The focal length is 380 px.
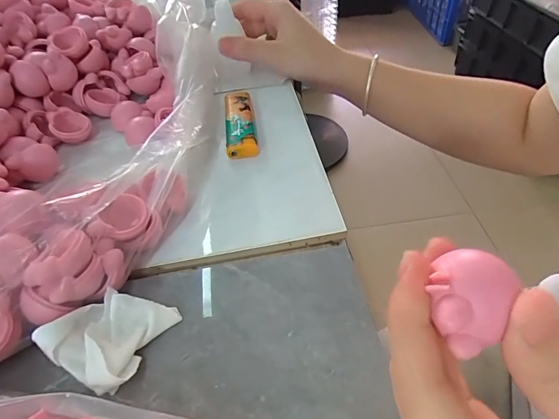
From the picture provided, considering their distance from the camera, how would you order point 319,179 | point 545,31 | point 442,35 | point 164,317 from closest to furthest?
point 164,317 → point 319,179 → point 545,31 → point 442,35

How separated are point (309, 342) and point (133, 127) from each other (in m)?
0.221

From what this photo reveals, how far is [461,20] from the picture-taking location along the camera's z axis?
1.922 m

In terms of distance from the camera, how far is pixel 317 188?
26.7 cm

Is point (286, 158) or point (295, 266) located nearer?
point (295, 266)

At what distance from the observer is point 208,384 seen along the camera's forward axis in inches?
7.21

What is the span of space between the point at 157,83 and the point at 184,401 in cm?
27.0

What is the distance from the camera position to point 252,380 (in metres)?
0.183

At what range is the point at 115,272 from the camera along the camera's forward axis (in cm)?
20.8

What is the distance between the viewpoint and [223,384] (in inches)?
7.20

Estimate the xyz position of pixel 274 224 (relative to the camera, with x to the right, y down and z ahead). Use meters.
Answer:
(-0.003, 0.010, 0.250)

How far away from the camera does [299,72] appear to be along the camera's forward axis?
0.363 m

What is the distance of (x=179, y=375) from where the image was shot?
0.187 m

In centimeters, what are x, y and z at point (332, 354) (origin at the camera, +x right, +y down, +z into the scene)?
(2.6, 7.3, 18.8)

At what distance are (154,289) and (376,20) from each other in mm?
2546

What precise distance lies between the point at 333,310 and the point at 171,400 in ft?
0.299

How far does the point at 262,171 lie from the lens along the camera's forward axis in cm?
28.3

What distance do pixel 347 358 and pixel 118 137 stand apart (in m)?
0.251

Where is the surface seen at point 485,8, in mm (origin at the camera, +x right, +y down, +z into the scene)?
(753, -734, 1385)

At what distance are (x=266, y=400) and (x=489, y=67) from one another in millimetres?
1572

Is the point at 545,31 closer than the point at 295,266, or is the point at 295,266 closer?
the point at 295,266

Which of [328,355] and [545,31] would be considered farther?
[545,31]

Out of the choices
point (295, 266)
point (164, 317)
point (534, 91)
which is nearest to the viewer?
point (164, 317)
